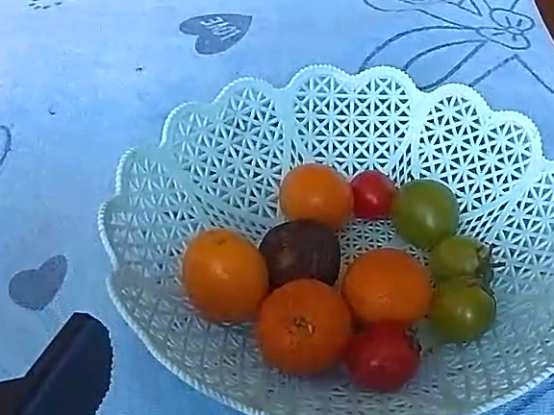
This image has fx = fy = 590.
Prompt: What does the red fruit at (384, 354) measure across?
Response: Just about 29 mm.

Prompt: Which one is less deep in the scene, the red fruit at (384, 354) or the green fruit at (426, 215)?
Response: The red fruit is the nearer one.

Prompt: How far does the camera sit from the dark fruit at (303, 246)?
Response: Roughly 257 mm.

